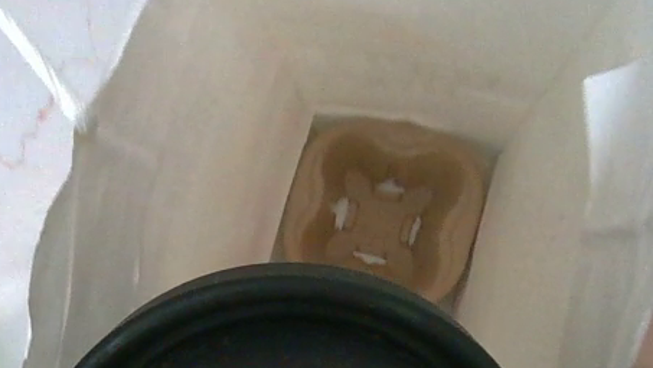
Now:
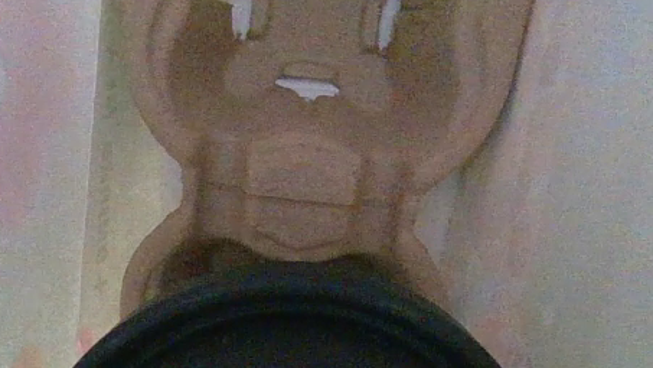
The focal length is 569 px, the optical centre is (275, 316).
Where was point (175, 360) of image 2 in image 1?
on the gripper
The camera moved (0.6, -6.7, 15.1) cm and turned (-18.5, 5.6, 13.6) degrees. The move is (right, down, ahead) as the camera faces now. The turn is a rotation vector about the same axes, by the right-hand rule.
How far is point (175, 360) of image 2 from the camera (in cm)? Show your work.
Same point in image 1: it moves with the camera, so can't triangulate
Estimated depth: about 8.2 cm
